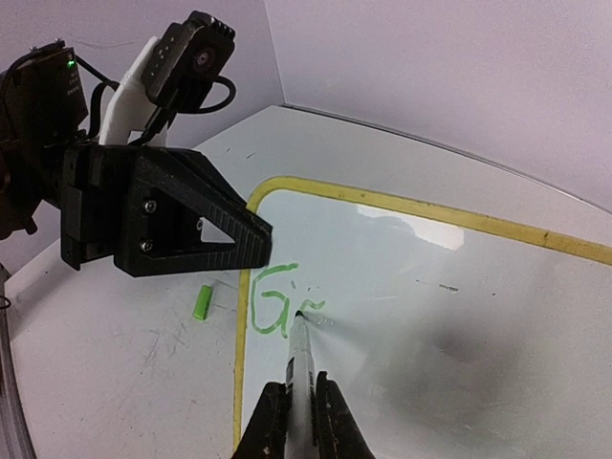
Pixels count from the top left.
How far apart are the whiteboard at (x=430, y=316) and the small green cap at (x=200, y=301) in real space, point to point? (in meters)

roughly 0.286 meters

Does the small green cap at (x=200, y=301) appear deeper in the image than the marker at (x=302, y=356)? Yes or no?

yes

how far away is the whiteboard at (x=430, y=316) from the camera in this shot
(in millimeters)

roughly 115 millimeters

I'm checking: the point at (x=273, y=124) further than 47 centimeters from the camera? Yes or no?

yes

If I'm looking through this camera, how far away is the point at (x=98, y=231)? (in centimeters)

roughly 14.9 centimeters

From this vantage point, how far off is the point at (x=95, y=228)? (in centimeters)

roughly 14.7 centimeters

